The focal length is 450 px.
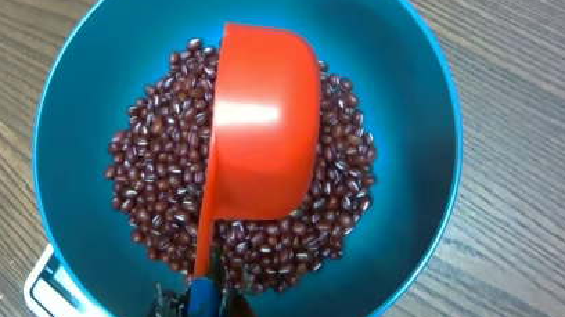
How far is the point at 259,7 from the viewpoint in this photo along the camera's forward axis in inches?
8.69

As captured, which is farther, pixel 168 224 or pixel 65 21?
pixel 65 21

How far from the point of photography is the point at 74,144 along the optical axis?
0.20 m

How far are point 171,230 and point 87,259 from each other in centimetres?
4.4

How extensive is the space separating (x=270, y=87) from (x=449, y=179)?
7.9cm

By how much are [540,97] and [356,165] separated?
12.4cm

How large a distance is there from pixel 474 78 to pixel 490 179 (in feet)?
0.19

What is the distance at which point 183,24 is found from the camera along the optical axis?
221 mm

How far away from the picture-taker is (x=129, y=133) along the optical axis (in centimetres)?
22.6

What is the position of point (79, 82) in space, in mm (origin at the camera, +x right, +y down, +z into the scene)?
(-93, -35, 194)

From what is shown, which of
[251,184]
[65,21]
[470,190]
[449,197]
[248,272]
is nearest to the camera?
[251,184]

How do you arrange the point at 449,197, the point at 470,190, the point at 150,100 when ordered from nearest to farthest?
the point at 449,197 → the point at 150,100 → the point at 470,190

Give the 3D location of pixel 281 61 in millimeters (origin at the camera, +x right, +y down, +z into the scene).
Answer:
(-1, -27, 125)

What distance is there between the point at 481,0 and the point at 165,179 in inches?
8.40

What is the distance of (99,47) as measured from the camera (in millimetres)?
196

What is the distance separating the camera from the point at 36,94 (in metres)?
0.29

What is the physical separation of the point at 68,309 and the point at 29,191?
8.5 cm

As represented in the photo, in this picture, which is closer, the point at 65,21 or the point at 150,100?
the point at 150,100

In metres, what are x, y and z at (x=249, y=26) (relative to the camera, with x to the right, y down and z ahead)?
(-0.010, -0.040, 0.136)

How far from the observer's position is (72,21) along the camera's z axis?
298mm

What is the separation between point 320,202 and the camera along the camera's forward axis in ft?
0.71

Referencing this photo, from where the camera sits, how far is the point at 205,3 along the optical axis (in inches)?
8.40

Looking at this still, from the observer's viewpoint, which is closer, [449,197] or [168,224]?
[449,197]
